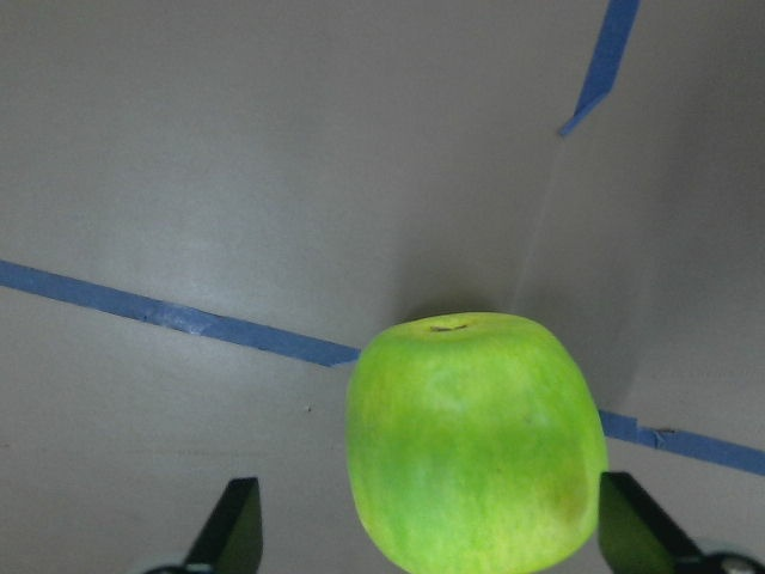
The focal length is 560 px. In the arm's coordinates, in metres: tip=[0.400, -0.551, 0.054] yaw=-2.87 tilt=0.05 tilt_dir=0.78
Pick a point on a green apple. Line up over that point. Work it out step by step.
Green apple: pixel (476, 443)
Where the gripper would land: (425, 487)
Error right in the picture ≈ 0.012 m
Error up in the picture ≈ 0.018 m
Picture right, in the arm's axes = (cos(yaw), sin(yaw)) = (cos(-2.87), sin(-2.87)) = (-0.963, -0.268)
Picture up, in the arm's axes = (-sin(yaw), cos(yaw)) = (0.268, -0.963)
Move = error right × picture right + error up × picture up = 0.012 × (-0.963, -0.268) + 0.018 × (0.268, -0.963) = (-0.007, -0.021) m
Goal = tip + move = (0.400, -0.551) + (-0.007, -0.021) = (0.393, -0.572) m
Length of the move = √((-0.007)² + (-0.021)²) = 0.022 m
Lined up before moving (within 0.02 m)? 0.022 ≥ 0.02, so no
